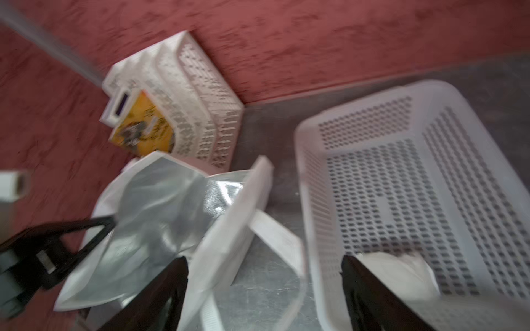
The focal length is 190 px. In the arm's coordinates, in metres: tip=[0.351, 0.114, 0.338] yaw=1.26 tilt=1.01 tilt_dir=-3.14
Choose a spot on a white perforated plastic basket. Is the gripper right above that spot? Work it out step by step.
White perforated plastic basket: pixel (409, 181)
Spot straight below the gripper: (334, 266)
Error right in the image: about 0.152 m
Error up in the image: about 0.135 m
Image right, in the arm's axes = (cos(yaw), sin(yaw)) = (cos(1.26), sin(1.26)) = (0.306, 0.952)
Image up, in the arm's axes = (-sin(yaw), cos(yaw)) = (-0.952, 0.306)
Move = error right * image right + error up * image up = 0.152 * (0.306, 0.952) + 0.135 * (-0.952, 0.306) = (-0.082, 0.186) m
New position = tip + move = (0.351, 0.114) + (-0.082, 0.186) = (0.269, 0.300) m
Length of the move = sqrt((-0.082)^2 + 0.186^2) = 0.203 m
Lined up (within 0.02 m)? 0.203 >= 0.02, so no
